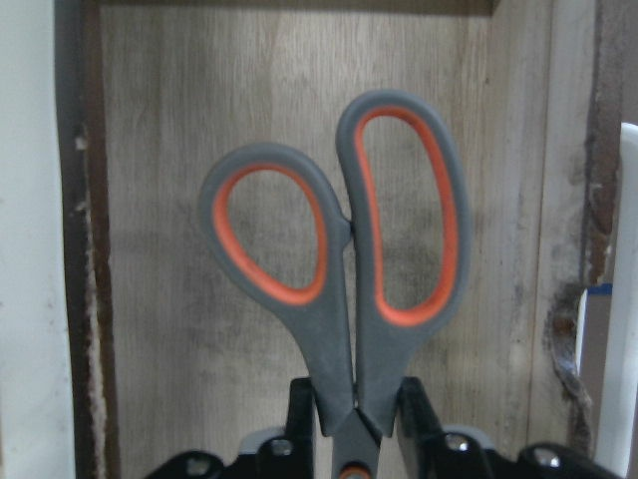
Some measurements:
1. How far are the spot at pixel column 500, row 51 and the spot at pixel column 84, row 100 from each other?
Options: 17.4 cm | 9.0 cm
17.4 cm
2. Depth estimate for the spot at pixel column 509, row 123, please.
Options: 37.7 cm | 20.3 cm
20.3 cm
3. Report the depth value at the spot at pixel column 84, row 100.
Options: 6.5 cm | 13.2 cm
13.2 cm
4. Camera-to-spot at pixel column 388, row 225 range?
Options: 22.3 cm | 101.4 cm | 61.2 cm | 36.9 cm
22.3 cm
